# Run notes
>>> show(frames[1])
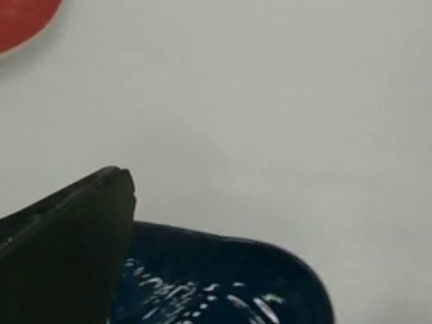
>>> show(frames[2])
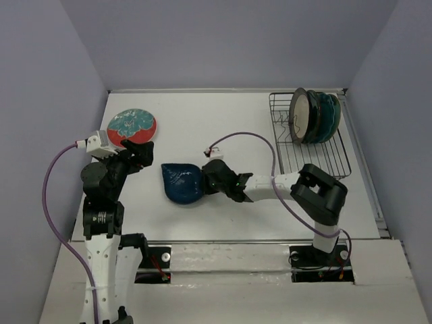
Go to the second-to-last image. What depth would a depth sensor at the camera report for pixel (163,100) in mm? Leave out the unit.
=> 478
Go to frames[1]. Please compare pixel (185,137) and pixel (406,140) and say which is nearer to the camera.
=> pixel (185,137)
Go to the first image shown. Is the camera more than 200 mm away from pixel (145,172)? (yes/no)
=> Yes
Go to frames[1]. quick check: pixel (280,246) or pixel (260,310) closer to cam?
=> pixel (260,310)
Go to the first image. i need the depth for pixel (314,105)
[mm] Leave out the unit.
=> 539
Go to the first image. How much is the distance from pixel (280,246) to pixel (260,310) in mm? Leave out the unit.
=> 75
